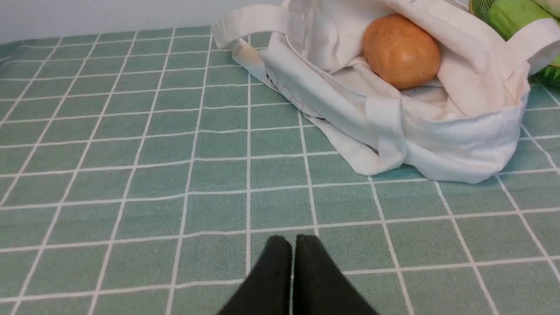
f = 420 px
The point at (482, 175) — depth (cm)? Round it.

29 cm

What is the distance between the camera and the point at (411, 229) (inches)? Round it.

11 in

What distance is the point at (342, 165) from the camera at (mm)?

330 mm

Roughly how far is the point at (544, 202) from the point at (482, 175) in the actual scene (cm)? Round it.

5 cm

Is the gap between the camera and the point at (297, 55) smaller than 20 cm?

no

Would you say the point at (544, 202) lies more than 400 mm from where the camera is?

no

